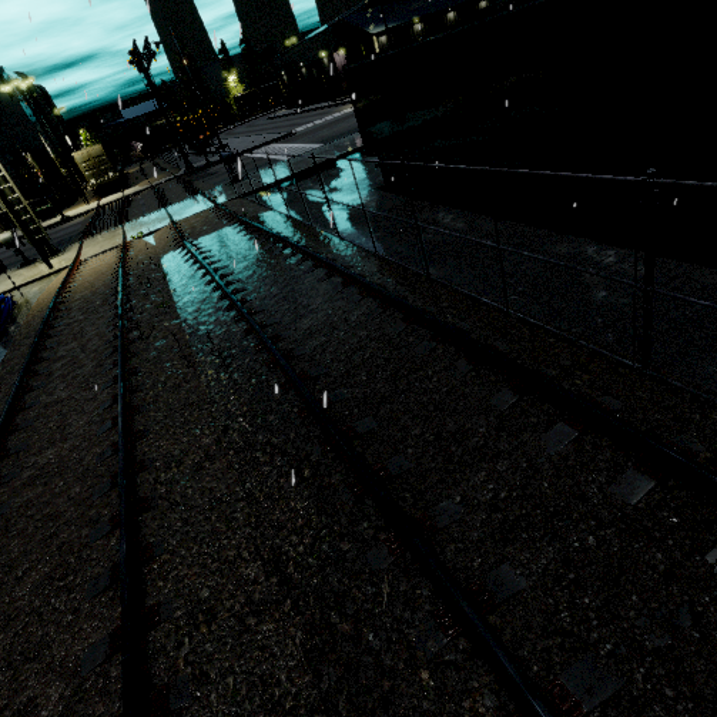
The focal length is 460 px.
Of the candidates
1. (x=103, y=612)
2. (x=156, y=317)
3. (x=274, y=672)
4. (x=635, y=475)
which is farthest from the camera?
(x=156, y=317)

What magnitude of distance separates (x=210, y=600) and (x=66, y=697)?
1.25 meters

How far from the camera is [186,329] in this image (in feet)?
31.7

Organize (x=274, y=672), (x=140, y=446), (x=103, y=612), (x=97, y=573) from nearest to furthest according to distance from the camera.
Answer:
(x=274, y=672), (x=103, y=612), (x=97, y=573), (x=140, y=446)

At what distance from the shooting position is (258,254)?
12.2 metres

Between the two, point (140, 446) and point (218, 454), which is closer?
point (218, 454)

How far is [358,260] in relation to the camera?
32.3 ft

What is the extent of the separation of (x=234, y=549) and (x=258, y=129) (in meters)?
68.2

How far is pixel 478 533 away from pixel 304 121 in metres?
53.2

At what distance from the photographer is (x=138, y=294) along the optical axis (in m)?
12.4

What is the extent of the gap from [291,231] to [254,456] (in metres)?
9.04

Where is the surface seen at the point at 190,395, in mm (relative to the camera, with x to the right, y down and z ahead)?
(-2685, 571, 7276)

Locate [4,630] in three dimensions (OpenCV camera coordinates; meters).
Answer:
(-3.42, 2.62, 4.49)

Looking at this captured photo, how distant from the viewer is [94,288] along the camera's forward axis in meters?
14.3

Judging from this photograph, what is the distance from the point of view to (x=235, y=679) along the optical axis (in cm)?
355

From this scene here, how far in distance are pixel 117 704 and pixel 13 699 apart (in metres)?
1.08

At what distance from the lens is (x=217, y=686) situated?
139 inches

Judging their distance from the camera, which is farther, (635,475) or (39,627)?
(39,627)

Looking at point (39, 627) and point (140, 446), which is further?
point (140, 446)

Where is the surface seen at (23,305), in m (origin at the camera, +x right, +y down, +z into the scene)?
(-11.88, -1.91, 15.97)

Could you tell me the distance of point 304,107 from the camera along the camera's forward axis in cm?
6666

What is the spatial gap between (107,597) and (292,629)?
197 cm

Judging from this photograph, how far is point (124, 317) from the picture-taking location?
35.8ft
